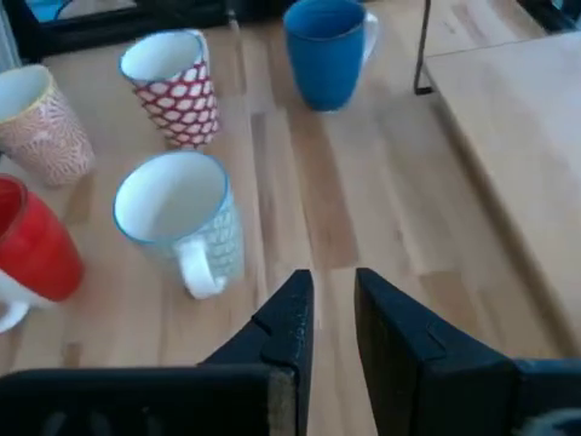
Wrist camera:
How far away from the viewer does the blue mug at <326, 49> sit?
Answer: about 15.5 inches
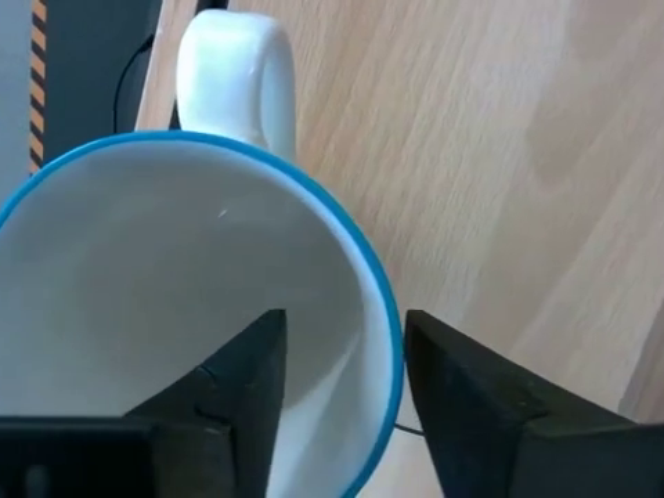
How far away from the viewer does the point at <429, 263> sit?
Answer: about 7.1 inches
